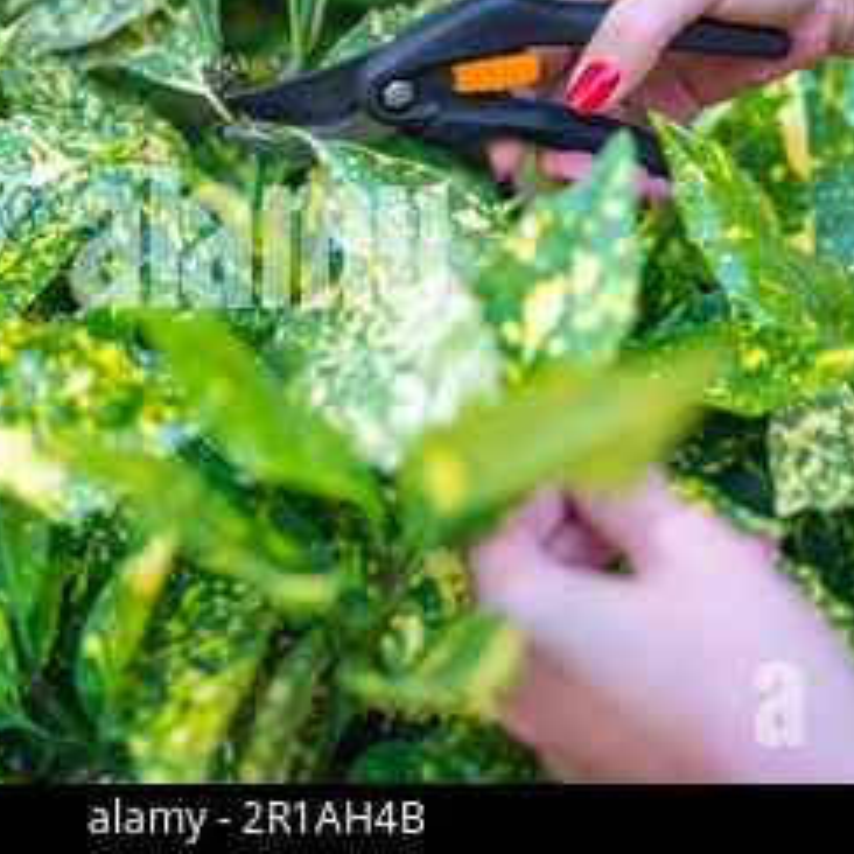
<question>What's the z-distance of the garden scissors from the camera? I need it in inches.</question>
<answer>About 36.7 inches from the camera.</answer>
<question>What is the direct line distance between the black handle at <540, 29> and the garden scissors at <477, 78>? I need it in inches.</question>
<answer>Around 1.2 inches, point to point.</answer>
